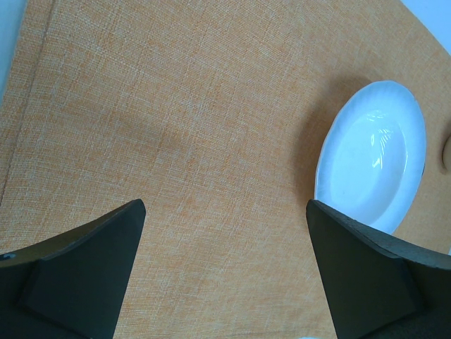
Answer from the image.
Operator: how much to nudge the hand left or right for the plate @ (370,169)
Measure in cm.
Robot: For the plate @ (370,169): 18.7 centimeters to the right.
Operator: fingertips to the plate @ (370,169), forward component along the tool axis only, in cm?
Robot: The plate @ (370,169): 15.0 centimeters.
